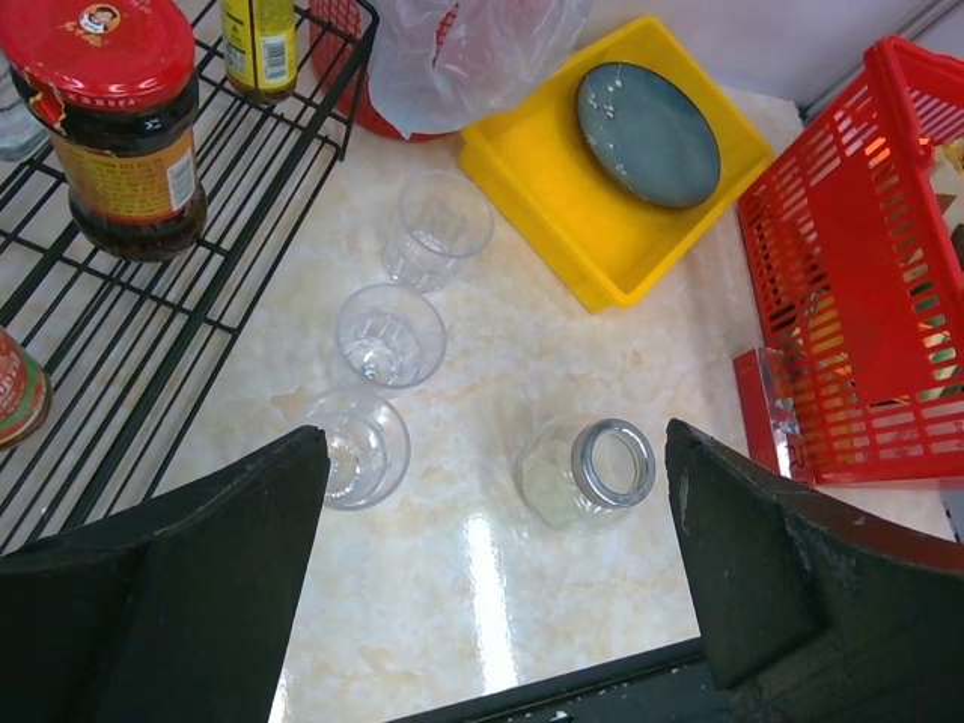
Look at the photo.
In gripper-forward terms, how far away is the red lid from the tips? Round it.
About 15 cm.
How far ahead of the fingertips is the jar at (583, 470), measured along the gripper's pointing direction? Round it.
About 14 cm.
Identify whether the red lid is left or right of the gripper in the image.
Left.
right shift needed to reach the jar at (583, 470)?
Yep.
